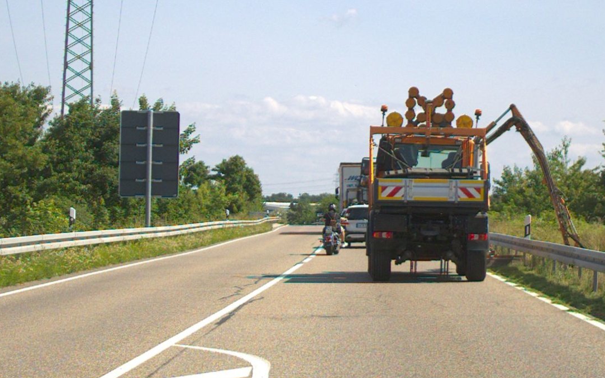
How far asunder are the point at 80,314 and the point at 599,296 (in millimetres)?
8480

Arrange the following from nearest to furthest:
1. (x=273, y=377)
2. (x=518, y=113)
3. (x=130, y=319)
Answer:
(x=273, y=377), (x=130, y=319), (x=518, y=113)

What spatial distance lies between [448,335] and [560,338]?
1250mm

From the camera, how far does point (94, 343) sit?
782 inches

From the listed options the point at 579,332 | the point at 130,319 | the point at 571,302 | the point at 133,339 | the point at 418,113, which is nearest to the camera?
the point at 133,339

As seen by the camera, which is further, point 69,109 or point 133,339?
point 69,109

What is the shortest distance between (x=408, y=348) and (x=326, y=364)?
2.15 meters

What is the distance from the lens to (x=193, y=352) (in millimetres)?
19118

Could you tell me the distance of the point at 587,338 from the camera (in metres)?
21.2

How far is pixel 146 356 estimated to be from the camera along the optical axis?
18478 mm

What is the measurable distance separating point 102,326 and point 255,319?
2467mm

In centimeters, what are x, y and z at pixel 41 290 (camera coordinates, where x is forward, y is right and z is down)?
(3054, -417, 161)

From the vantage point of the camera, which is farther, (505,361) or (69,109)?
(69,109)

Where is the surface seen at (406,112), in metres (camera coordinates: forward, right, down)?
(38.69, 2.10, -1.53)

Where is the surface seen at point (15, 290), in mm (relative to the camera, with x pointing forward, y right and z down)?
(30030, -4510, 1591)

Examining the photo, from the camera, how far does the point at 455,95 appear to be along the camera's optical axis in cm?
3825

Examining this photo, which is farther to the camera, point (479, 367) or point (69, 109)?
point (69, 109)

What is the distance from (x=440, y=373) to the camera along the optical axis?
54.9ft

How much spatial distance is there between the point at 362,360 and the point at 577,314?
824 cm

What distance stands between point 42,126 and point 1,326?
161 ft

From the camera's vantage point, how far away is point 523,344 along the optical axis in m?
20.5

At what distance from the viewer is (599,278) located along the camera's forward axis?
32495 mm

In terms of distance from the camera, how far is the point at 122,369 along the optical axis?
1699cm
